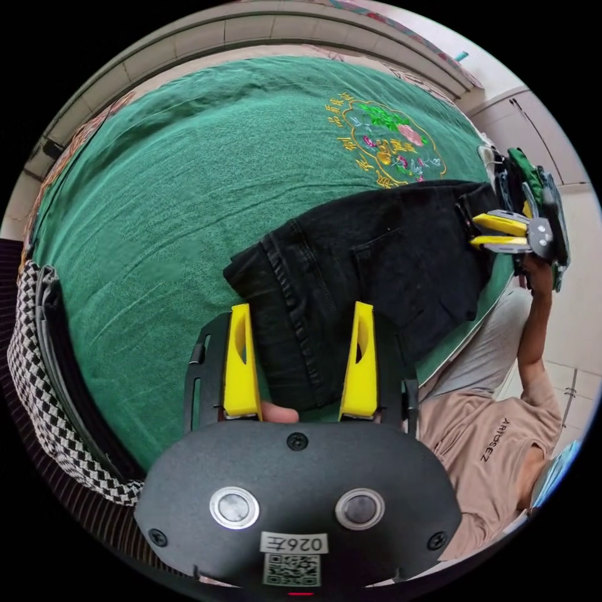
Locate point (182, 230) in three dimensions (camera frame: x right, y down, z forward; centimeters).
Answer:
(-14.6, -9.1, 17.2)

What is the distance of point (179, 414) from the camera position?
186 mm

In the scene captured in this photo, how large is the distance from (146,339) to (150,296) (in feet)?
0.187

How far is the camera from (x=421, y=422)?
364 mm

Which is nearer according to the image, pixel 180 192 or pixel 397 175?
pixel 180 192

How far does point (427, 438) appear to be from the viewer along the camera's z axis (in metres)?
0.310

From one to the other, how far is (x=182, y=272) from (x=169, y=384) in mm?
150

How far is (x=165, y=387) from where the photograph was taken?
0.180 metres

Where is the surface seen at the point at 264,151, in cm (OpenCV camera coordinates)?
(-5.2, -21.0, 18.1)

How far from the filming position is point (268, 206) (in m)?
0.191

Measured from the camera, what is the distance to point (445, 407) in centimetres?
34.3

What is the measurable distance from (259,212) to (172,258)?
12.0 centimetres

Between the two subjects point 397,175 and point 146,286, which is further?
point 397,175

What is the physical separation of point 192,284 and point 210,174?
0.147 metres

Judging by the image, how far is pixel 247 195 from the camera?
0.604 feet

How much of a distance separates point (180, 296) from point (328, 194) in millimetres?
228

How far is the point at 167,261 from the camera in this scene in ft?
0.564

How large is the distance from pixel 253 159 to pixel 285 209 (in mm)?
89

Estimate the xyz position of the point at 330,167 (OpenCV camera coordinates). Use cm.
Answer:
(3.8, -19.8, 20.4)

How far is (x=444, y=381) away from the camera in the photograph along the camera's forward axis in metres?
0.424
